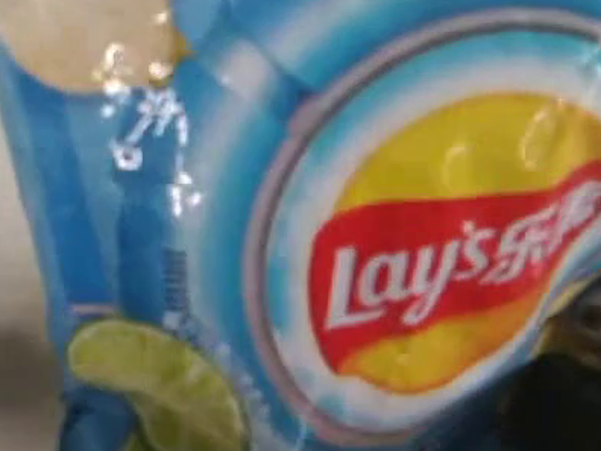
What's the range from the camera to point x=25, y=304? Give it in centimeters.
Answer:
12.9 centimeters
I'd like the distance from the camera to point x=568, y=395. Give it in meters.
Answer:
0.109 meters
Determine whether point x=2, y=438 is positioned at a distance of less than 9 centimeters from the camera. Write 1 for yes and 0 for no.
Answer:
0
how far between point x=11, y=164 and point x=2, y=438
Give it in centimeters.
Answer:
4.9 centimeters
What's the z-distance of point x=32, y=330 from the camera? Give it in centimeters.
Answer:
12.9 centimeters
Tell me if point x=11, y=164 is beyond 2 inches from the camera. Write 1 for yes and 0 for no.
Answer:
1
